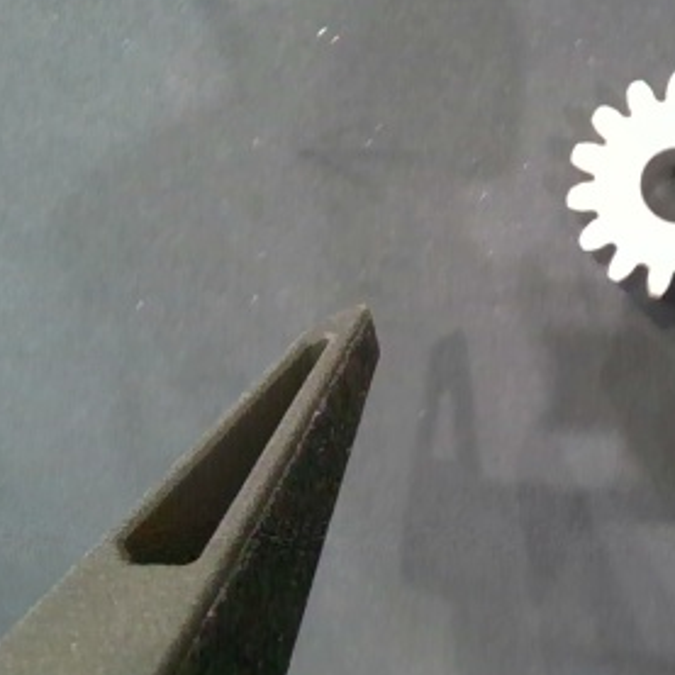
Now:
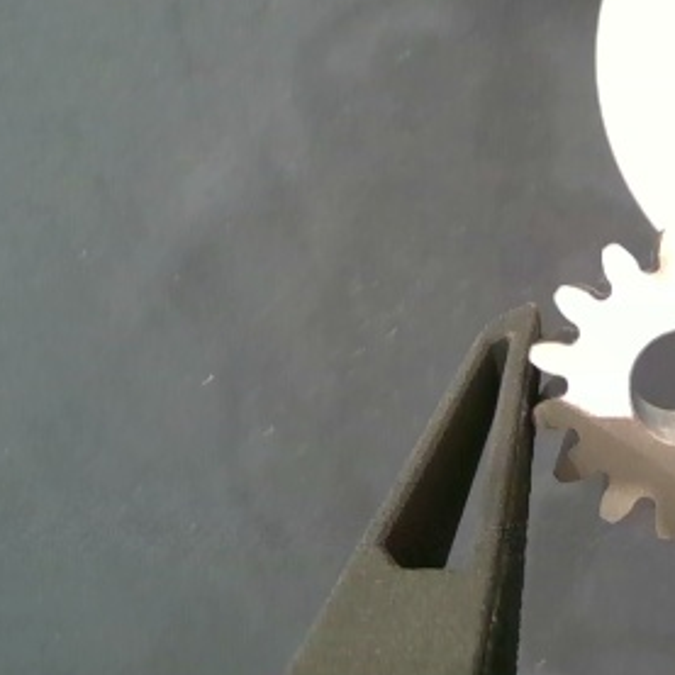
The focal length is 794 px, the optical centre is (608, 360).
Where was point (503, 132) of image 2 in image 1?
out of view
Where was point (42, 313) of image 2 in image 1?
out of view
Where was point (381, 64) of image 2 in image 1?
out of view
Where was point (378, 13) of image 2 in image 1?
out of view
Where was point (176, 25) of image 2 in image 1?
out of view
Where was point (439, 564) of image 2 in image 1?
on the gripper
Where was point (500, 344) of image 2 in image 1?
on the gripper
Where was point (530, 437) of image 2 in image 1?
on the gripper
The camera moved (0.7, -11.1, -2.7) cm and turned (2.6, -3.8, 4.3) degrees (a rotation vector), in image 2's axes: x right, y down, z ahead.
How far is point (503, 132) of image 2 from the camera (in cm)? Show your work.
Same point in image 1: out of view, so can't triangulate
Depth by eye ~ 20.4 cm
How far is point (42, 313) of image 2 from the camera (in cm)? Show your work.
Same point in image 1: out of view, so can't triangulate
Depth by eye ~ 21.6 cm
